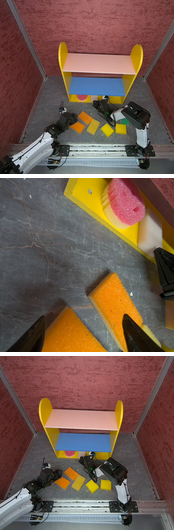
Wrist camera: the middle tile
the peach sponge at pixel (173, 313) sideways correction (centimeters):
right 24.9
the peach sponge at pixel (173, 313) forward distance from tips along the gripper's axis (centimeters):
12.0
